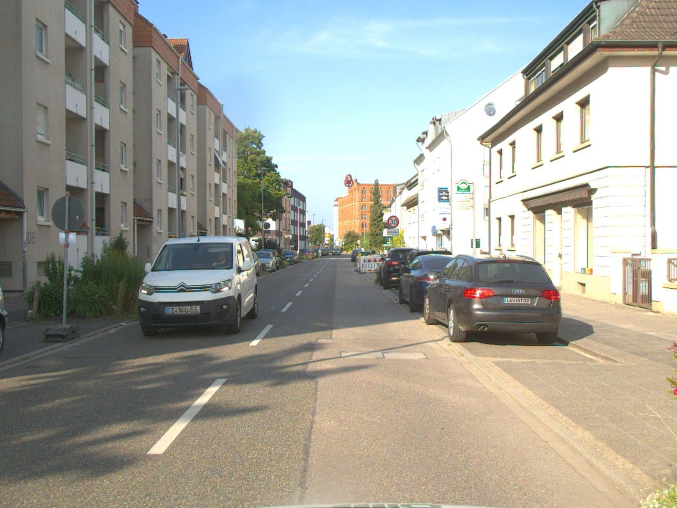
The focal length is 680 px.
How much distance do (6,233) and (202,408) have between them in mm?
18849

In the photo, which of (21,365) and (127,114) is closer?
(21,365)

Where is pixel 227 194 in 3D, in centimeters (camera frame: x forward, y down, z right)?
(6443, -538, -1044)

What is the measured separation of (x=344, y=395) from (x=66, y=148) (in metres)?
24.8

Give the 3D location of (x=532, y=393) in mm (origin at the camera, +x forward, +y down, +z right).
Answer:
(7361, 1441, 2105)

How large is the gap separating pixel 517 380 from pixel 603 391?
1080 mm

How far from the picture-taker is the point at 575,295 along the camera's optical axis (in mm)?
20519

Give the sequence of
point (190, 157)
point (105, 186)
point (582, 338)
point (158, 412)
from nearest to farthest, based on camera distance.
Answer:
1. point (158, 412)
2. point (582, 338)
3. point (105, 186)
4. point (190, 157)

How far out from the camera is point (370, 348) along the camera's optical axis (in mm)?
10723

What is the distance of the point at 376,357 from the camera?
9.79m

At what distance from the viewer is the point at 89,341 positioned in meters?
12.3

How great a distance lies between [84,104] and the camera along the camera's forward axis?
28.3 metres

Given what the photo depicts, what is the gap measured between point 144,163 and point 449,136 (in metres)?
20.0

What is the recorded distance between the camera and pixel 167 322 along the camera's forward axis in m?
12.4

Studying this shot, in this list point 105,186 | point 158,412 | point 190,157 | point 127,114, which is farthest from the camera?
point 190,157

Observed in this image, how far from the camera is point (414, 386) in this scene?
765 cm

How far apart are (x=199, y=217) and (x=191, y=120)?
27.2ft

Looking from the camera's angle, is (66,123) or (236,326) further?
(66,123)

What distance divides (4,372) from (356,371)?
4772 mm

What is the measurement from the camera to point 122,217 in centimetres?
3290

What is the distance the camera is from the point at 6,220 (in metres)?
22.8

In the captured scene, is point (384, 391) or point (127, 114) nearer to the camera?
point (384, 391)

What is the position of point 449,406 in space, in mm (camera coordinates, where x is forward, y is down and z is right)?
(6722, 1432, 1096)
